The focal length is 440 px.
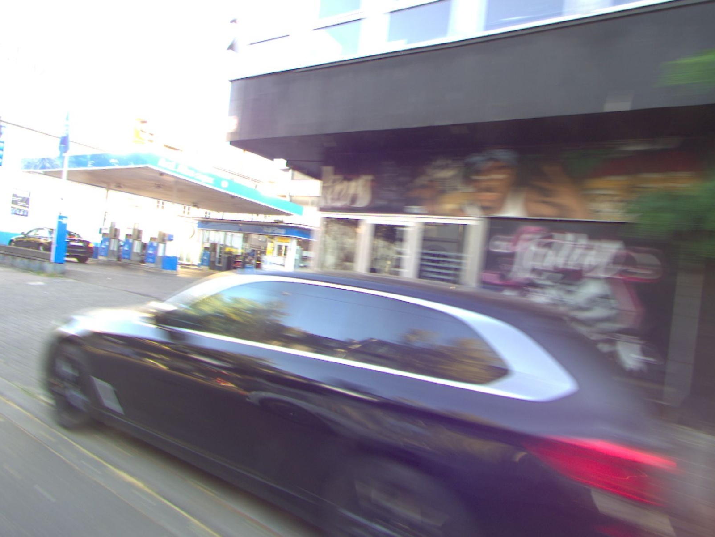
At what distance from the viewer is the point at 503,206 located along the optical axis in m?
6.77

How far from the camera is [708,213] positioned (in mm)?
4754

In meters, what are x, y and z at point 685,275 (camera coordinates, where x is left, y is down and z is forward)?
(-4.07, 0.08, 5.26)

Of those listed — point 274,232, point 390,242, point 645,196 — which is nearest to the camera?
point 645,196

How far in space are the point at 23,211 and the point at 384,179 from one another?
3303 cm

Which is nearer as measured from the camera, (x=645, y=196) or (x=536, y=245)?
(x=645, y=196)

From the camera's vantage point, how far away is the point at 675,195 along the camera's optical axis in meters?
5.09

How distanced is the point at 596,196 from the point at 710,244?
5.01 feet

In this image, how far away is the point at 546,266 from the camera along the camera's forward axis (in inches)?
243

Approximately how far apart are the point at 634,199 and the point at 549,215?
1088 mm

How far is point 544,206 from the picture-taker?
642 centimetres

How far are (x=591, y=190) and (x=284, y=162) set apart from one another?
6422mm

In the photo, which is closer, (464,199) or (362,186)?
(464,199)

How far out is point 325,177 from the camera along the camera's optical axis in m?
8.70

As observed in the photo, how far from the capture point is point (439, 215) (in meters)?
7.33

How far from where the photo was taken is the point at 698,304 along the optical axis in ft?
17.0

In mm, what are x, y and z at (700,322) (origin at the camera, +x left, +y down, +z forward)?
(-4162, 633, 5129)

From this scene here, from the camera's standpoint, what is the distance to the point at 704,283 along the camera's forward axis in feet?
16.9

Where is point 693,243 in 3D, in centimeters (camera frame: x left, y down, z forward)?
(-400, -28, 505)

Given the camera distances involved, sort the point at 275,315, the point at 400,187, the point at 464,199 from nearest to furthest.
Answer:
1. the point at 275,315
2. the point at 464,199
3. the point at 400,187

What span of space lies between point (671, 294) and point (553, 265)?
145 centimetres

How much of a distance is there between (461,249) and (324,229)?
19.8ft

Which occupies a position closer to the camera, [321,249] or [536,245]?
[536,245]
